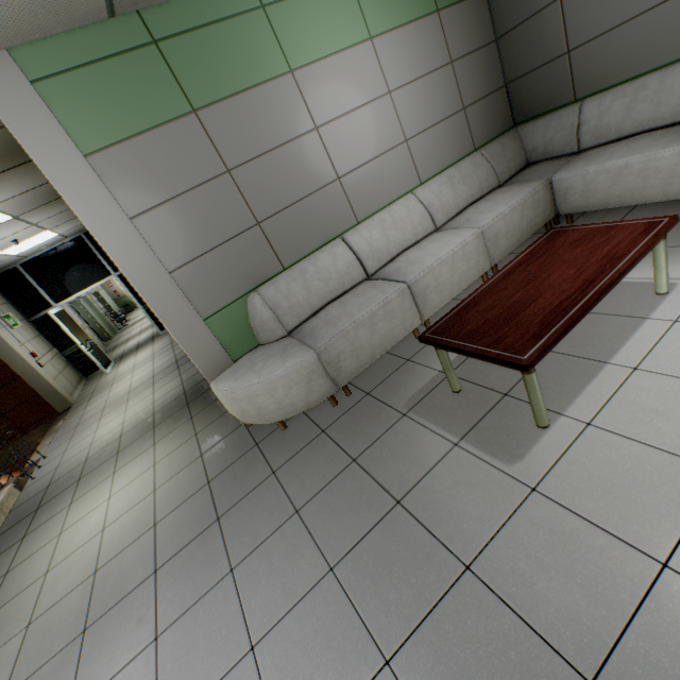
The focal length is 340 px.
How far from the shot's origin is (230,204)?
10.2 feet

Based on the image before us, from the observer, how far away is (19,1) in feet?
6.52

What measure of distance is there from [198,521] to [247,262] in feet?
7.33

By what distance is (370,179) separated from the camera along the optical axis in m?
3.72

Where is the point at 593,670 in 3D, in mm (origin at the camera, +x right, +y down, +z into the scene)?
(836, 1091, 1121)

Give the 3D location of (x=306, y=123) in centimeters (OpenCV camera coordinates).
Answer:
(-32, -209, 329)

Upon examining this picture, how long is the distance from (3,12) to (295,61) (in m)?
2.05

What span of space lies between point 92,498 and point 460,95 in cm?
622

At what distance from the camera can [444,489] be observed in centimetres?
190

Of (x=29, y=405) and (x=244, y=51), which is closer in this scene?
(x=244, y=51)

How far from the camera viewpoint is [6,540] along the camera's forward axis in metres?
3.76

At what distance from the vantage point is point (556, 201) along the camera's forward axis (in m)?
3.86

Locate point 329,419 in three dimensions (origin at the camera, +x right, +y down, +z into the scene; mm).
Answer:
(-87, 679, 2918)

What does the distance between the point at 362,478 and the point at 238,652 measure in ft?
3.48

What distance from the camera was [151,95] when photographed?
8.81 feet

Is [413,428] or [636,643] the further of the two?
[413,428]

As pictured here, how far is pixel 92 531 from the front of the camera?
10.3ft

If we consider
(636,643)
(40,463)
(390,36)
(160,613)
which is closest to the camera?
(636,643)

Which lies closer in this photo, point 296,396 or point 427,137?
point 296,396

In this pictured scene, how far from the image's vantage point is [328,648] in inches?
59.6

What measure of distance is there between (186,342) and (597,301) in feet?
10.1

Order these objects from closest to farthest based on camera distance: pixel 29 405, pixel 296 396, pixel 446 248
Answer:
1. pixel 296 396
2. pixel 446 248
3. pixel 29 405

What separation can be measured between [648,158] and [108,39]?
4530 millimetres
